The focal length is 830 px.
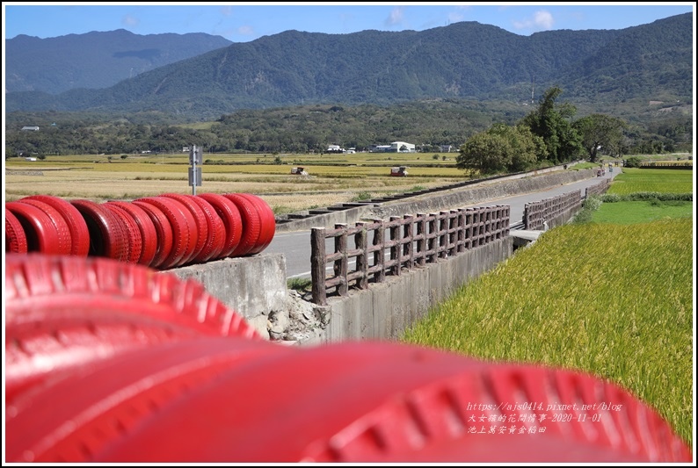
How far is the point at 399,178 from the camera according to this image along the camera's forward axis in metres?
79.9

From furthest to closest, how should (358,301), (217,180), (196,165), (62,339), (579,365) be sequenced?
(217,180)
(196,165)
(358,301)
(579,365)
(62,339)

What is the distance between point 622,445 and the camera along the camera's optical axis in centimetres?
110

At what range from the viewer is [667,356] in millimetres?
7848

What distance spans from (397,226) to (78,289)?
9161 millimetres

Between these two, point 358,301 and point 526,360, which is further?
point 358,301

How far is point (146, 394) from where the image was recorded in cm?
94

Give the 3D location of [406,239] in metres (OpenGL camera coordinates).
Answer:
(0.73, -0.07, -10.57)

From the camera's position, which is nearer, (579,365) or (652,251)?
(579,365)

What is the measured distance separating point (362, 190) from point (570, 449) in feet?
176

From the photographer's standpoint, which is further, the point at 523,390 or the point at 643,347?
the point at 643,347

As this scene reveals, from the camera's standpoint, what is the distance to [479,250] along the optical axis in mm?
14727

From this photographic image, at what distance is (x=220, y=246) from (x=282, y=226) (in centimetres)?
1275

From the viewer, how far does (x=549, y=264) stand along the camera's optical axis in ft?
48.9

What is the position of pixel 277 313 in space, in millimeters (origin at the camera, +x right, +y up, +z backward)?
(-684, -764, -7914)

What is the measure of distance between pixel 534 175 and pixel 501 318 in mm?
53222

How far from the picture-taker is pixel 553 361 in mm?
7332

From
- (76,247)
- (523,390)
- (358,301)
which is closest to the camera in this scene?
(523,390)

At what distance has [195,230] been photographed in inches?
279

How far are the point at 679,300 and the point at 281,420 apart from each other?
457 inches

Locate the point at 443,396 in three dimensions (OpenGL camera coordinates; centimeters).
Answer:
(9, -15, -77)

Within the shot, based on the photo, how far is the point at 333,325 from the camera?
27.5 feet

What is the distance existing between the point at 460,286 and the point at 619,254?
5426mm
